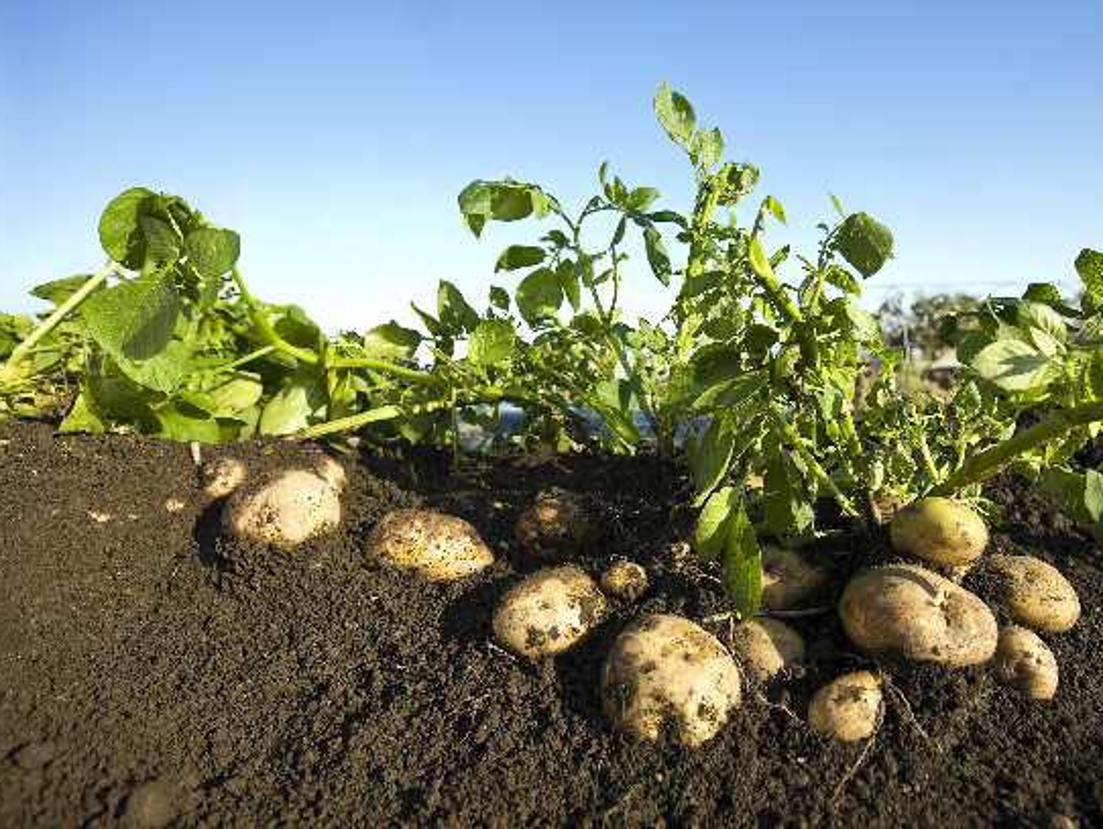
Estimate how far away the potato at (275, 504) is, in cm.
52.4
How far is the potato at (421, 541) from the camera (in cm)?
51.2
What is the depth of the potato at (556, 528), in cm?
52.3
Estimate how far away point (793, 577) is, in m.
0.477
